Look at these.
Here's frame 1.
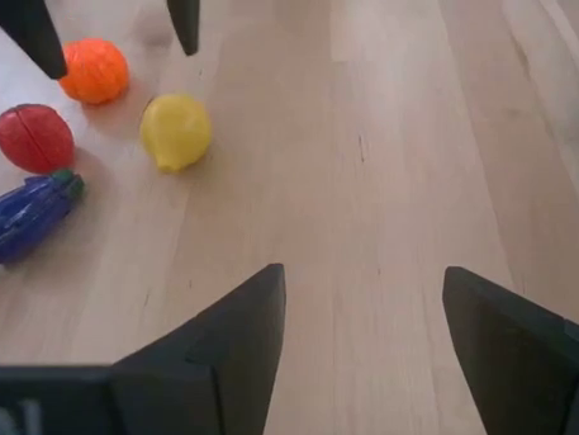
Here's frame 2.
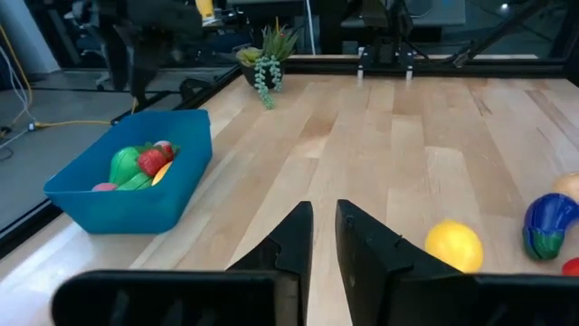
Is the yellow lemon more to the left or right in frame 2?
right

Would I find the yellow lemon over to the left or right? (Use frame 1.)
left

